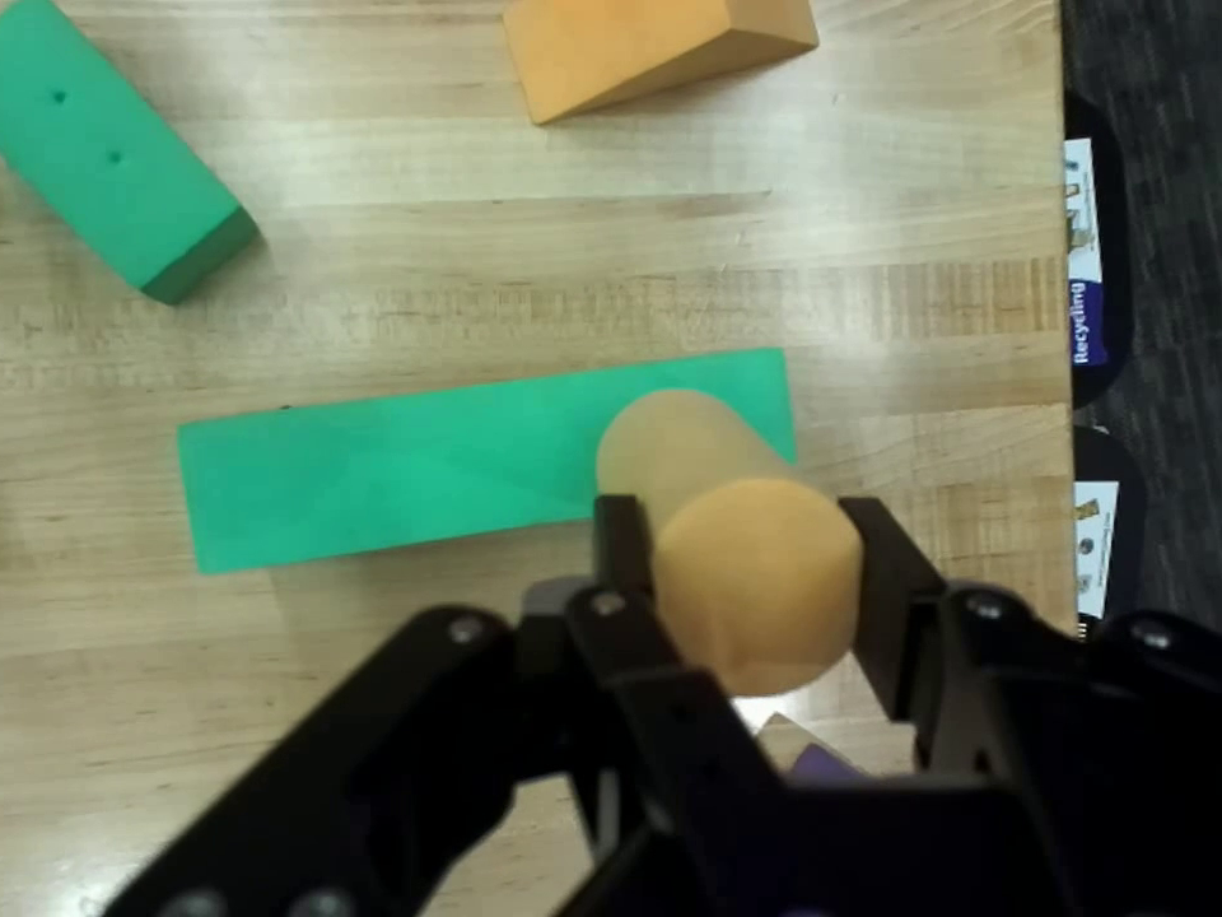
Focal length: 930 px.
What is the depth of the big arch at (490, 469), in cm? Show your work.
True span ≈ 3.6 cm
Edges: (478, 385), (500, 530)
Span in pixels = √((500 - 478)² + (530 - 385)²) = 147 px
Depth = focal length · true span / span in pixels = 930 · 3.6 / 147 = 22.8 cm
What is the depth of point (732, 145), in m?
0.314
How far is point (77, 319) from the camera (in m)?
0.282
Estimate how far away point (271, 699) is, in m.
0.297
